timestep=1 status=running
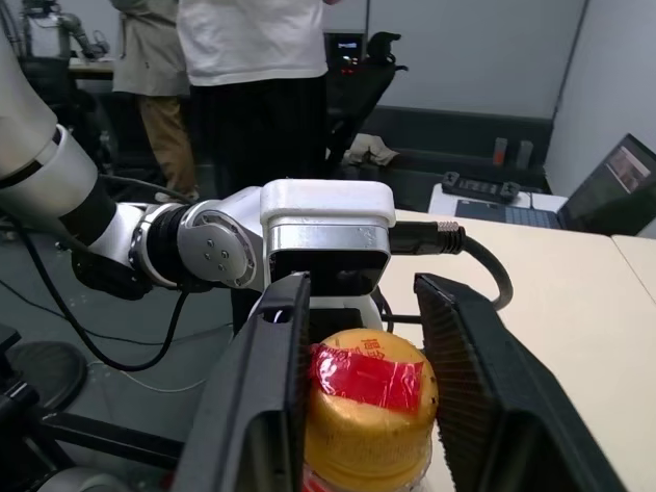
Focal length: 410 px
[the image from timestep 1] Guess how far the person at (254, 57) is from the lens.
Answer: Roughly 0.880 m.
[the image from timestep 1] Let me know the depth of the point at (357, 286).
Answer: Roughly 0.146 m.
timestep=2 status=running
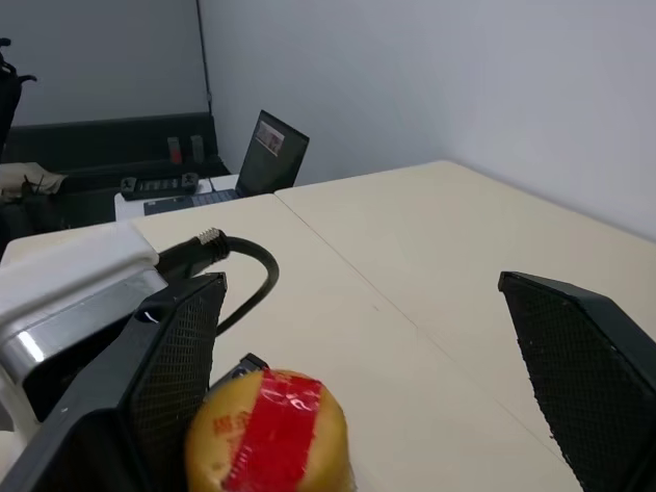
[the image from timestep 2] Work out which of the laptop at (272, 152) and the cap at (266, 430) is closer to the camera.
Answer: The cap.
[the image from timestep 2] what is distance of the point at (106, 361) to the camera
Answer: Roughly 0.063 m.
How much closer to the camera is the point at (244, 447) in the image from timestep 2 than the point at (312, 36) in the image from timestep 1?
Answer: 0.821 m.
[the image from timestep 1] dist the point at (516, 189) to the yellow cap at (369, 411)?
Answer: Roughly 1.082 m.
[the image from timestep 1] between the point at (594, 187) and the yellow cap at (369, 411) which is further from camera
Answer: The point at (594, 187).
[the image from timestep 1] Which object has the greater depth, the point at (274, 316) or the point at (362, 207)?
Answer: The point at (362, 207).
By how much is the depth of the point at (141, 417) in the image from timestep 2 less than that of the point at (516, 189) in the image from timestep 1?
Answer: 0.976 m.
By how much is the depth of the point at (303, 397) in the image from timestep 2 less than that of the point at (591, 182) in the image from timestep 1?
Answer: 0.864 m.
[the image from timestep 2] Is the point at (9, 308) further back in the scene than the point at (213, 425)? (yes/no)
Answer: Yes.
